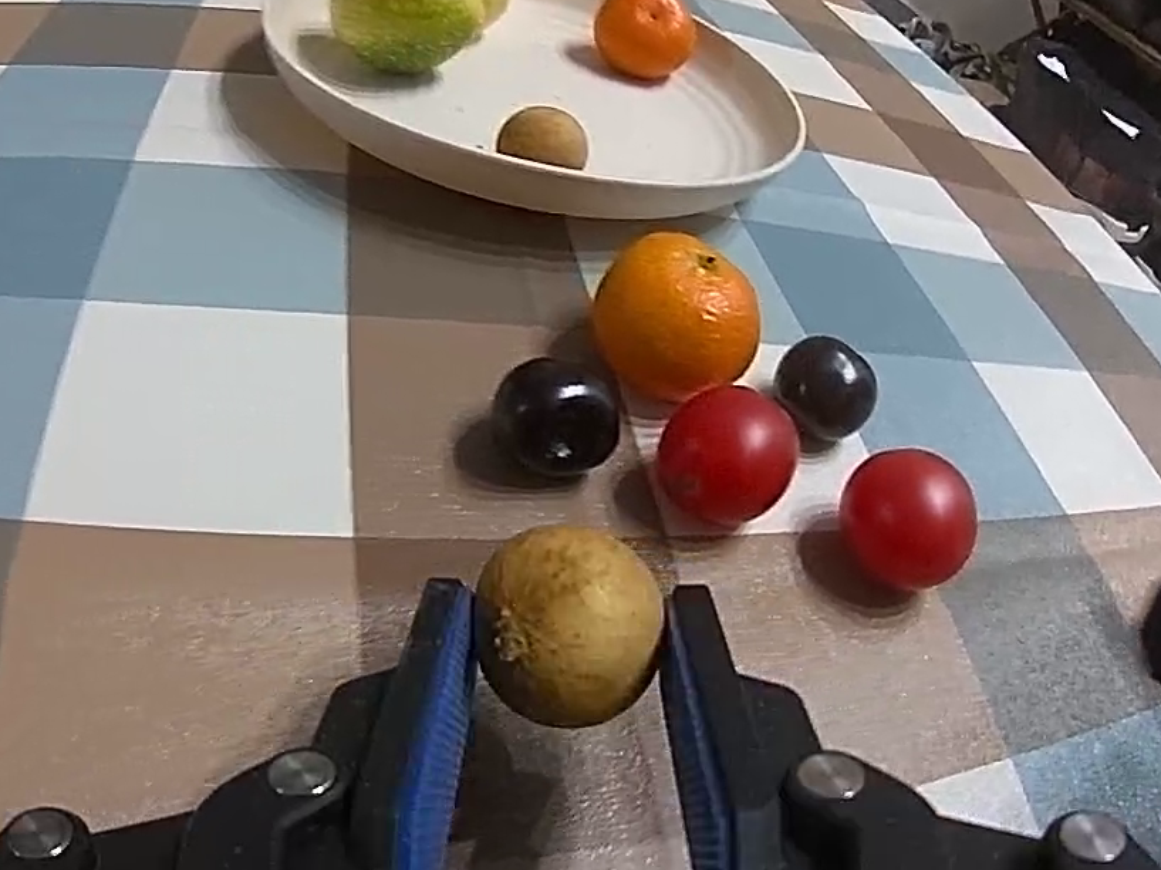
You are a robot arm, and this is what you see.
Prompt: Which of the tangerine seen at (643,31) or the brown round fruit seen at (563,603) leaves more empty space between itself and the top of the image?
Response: the brown round fruit

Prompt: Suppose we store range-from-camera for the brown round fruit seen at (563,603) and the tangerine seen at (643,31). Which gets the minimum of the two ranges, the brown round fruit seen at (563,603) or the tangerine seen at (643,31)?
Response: the brown round fruit

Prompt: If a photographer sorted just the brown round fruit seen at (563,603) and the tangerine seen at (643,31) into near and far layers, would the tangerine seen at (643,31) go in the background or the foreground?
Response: the background

